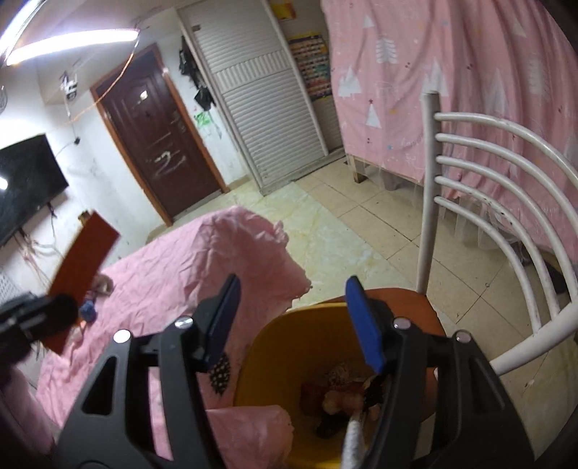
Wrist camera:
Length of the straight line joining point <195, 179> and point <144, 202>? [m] 0.703 m
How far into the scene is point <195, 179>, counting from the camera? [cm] 239.4 cm
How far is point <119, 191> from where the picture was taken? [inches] 79.0 in
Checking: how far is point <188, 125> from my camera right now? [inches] 79.9 in
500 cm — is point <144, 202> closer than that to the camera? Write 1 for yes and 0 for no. 1
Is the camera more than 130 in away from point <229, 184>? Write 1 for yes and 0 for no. 0
